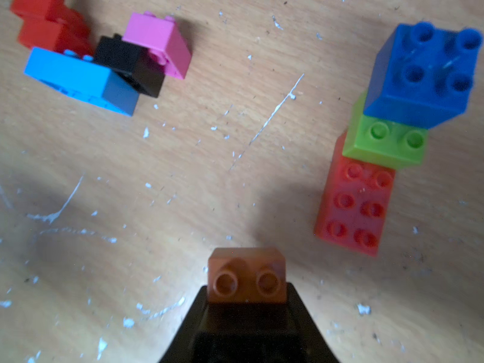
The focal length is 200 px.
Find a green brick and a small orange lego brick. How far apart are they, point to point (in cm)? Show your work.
Green brick: pixel (384, 142), depth ≈ 9.5 cm
Small orange lego brick: pixel (247, 275), depth ≈ 7.9 cm
Difference across the image ≈ 8.2 cm
Depth difference = 9.5 − 7.9 = 1.6 cm
Straight-line distance = √(difference across the image² + depth difference²) = √(8.2² + 1.6²) = 8.4 cm
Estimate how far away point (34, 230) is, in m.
0.164
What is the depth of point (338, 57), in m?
0.147
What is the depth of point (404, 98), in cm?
7.7
